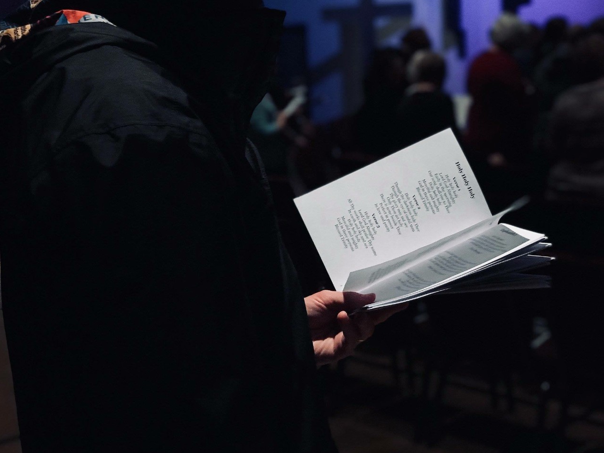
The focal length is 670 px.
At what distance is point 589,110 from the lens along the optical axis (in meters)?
3.33

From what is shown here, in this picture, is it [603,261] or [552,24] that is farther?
[552,24]

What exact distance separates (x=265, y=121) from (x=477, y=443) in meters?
2.58

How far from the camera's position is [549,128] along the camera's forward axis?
3.57 m

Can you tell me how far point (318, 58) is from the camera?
8.25 m

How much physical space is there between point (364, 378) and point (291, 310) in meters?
3.10

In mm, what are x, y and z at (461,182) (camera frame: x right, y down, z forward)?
(261, -72, 1099)

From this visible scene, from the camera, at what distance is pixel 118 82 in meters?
0.66

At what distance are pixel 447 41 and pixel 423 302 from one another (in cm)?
581

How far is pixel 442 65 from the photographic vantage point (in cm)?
411

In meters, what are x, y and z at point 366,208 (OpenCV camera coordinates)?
(0.11, -0.03, 1.11)

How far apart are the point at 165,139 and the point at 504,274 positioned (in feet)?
1.81

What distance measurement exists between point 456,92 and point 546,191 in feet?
16.7

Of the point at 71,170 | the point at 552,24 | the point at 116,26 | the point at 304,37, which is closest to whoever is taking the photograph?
the point at 71,170

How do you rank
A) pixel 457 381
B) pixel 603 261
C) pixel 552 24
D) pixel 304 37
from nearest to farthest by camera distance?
pixel 603 261 → pixel 457 381 → pixel 552 24 → pixel 304 37

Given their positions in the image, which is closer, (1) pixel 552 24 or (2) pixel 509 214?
(2) pixel 509 214

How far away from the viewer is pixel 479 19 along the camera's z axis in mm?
8156

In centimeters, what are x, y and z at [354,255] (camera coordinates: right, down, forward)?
(9, 5, 110)

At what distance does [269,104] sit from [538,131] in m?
2.15

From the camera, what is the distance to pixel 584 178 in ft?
11.2

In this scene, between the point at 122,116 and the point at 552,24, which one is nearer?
the point at 122,116

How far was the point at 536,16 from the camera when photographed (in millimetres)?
8078

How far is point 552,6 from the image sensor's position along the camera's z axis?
315 inches
